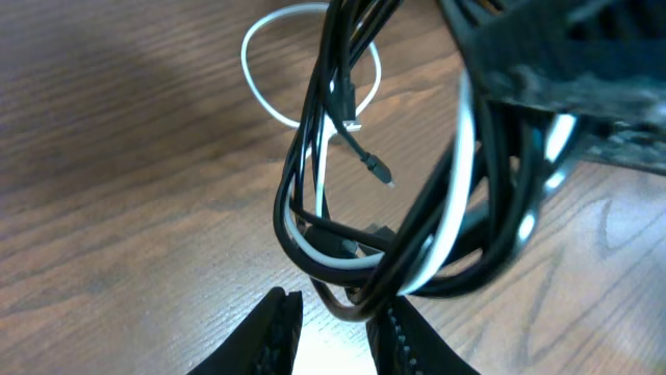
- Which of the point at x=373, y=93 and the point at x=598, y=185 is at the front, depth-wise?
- Of the point at x=373, y=93 and the point at x=598, y=185, the one in front from the camera's view is the point at x=373, y=93.
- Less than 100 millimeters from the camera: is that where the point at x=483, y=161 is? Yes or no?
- Yes
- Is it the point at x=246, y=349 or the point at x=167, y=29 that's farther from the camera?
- Looking at the point at x=246, y=349 and the point at x=167, y=29, the one further back is the point at x=167, y=29.
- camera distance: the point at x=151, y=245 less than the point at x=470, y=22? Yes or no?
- No
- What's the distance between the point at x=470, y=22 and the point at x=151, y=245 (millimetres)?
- The direct distance between the point at x=470, y=22 and the point at x=151, y=245 works out to 204 millimeters.
